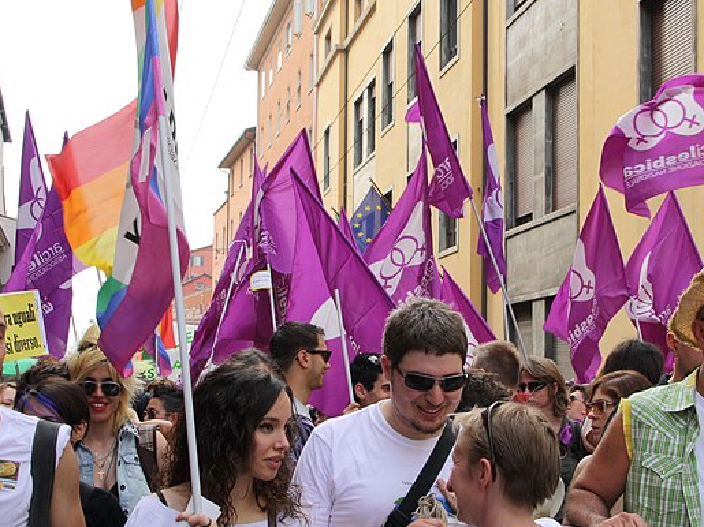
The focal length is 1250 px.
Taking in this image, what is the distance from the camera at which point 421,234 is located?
1103 cm

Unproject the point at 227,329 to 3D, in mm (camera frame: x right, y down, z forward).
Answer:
(-1149, 613, 11548)

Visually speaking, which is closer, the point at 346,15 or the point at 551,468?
the point at 551,468

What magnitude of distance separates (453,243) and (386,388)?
19972 mm

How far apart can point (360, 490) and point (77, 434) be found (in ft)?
6.64

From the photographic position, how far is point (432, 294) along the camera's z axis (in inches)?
426

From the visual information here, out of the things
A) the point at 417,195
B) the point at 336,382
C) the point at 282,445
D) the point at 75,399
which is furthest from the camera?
the point at 417,195

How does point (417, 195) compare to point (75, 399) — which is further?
point (417, 195)

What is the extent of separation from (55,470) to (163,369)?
49.4ft

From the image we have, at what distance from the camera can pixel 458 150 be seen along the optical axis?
25382 millimetres

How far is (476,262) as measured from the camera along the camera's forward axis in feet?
80.5

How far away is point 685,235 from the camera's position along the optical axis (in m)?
10.2

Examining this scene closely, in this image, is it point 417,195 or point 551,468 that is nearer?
point 551,468

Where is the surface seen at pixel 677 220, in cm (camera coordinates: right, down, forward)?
(267, -35, 1014)

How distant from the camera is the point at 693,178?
370 inches

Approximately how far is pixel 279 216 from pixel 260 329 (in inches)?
56.7

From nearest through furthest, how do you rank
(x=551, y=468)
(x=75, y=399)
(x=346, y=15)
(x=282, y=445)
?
(x=551, y=468) → (x=282, y=445) → (x=75, y=399) → (x=346, y=15)

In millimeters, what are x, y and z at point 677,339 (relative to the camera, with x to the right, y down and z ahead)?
(1126, 262, 4275)

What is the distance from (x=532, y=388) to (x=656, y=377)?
2.32 feet

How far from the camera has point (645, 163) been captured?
957cm

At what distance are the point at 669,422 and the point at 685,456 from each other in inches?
4.8

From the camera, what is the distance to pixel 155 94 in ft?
13.3

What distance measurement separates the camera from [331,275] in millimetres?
9729
